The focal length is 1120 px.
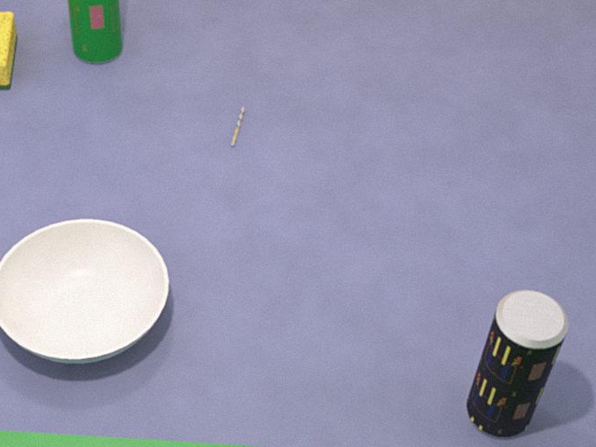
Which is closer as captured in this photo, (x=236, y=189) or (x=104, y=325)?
(x=104, y=325)

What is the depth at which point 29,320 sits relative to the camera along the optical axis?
949mm

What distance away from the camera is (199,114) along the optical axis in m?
1.14

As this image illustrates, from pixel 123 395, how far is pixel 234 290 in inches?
5.61

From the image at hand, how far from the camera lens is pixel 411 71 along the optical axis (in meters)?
1.20

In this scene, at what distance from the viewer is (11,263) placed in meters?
0.95

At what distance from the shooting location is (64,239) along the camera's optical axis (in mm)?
982

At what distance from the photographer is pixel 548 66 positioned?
1222mm

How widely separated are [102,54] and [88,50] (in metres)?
0.01

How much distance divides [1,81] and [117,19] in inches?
5.32

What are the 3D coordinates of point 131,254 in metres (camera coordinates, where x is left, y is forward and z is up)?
(0.146, 0.981, -0.027)

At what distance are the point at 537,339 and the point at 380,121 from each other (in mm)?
395

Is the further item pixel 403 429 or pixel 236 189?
pixel 236 189

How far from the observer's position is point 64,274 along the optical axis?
0.98m

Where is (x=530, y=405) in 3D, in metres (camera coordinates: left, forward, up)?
(-0.181, 0.879, -0.142)

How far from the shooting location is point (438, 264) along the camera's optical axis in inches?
40.52
